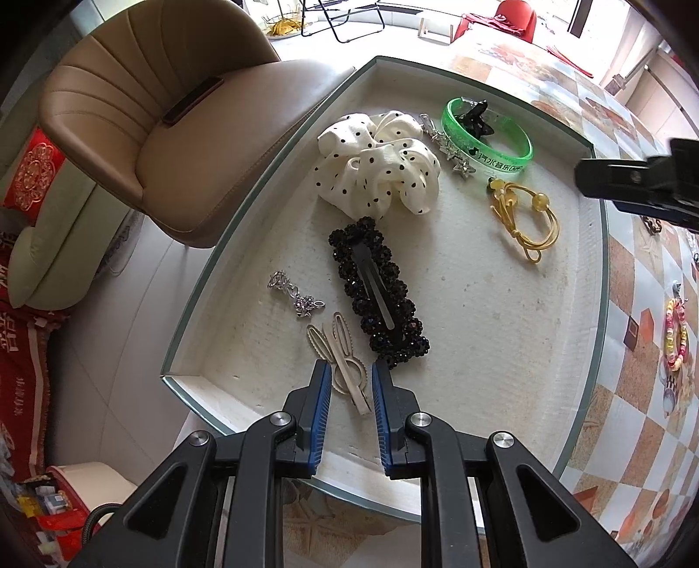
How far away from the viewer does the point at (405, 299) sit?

5.3 inches

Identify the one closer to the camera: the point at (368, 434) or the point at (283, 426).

the point at (283, 426)

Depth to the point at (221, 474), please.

2.4 inches

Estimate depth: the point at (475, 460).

2.4 inches

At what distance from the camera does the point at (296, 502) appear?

4.7 inches

